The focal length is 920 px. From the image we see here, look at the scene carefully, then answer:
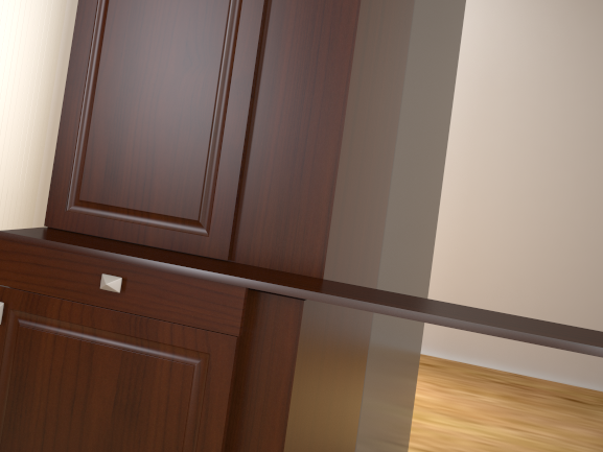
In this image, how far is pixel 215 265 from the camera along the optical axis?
210 centimetres

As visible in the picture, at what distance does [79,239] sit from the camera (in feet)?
7.23

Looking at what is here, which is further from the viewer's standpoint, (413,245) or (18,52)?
(18,52)

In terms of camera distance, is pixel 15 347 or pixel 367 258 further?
pixel 367 258

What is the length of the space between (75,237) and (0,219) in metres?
3.38

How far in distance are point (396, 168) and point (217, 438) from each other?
3.36 feet

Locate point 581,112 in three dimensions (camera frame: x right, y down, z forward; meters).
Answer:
(1.56, -0.63, 5.13)

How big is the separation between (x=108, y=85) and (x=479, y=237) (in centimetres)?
345

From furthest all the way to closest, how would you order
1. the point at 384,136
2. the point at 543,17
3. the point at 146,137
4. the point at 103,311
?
1. the point at 543,17
2. the point at 384,136
3. the point at 146,137
4. the point at 103,311

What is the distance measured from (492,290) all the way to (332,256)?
3327 mm

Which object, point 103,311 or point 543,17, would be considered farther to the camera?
point 543,17

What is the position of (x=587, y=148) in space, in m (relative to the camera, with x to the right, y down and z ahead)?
(1.59, -0.43, 5.13)

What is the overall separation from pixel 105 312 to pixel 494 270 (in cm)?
358

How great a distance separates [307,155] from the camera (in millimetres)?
2127

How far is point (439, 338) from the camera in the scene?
214 inches

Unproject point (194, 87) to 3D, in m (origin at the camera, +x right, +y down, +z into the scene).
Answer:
(-0.25, -0.33, 2.18)

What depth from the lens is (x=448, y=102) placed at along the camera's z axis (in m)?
3.40

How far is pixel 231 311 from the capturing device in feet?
6.56

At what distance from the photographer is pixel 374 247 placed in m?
2.58

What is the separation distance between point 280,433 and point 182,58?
881mm

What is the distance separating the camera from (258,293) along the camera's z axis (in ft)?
6.71

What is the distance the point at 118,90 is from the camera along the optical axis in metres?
2.25

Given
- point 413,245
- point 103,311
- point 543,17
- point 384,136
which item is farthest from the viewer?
point 543,17
